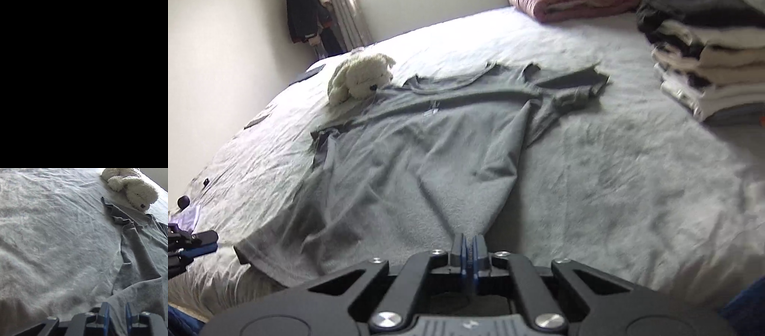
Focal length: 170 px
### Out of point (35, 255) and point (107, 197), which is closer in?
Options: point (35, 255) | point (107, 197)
point (35, 255)

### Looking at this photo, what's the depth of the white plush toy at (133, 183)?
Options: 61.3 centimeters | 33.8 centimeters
61.3 centimeters

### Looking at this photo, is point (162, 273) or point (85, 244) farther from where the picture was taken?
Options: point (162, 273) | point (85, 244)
point (162, 273)

